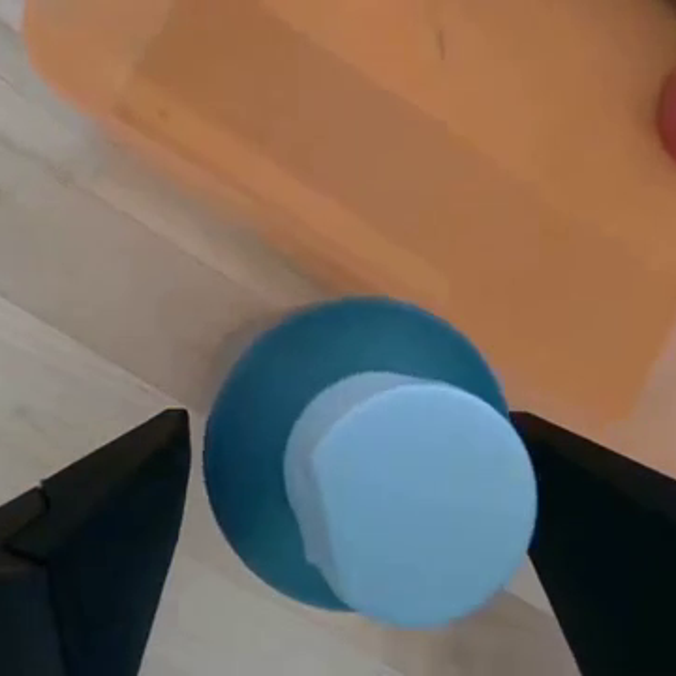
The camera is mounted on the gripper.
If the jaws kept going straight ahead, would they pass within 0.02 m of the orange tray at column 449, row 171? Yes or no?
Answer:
no
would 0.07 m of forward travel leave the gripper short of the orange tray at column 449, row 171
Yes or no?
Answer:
yes
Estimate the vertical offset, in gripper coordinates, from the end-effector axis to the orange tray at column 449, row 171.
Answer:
1.2 in up
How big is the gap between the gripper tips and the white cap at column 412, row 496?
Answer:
1.3 in
